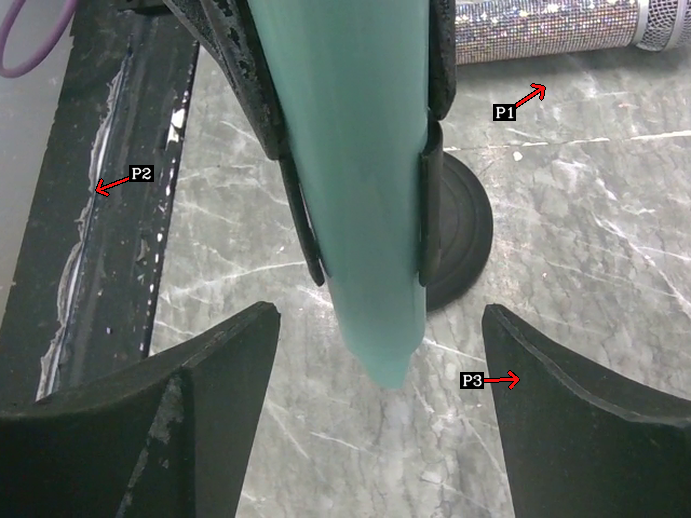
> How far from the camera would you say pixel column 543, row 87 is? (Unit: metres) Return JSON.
{"answer_m": 0.321}
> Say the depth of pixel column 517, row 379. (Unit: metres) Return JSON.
{"answer_m": 0.105}
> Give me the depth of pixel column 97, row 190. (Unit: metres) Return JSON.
{"answer_m": 0.384}
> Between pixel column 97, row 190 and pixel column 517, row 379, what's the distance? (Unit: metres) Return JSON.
{"answer_m": 0.372}
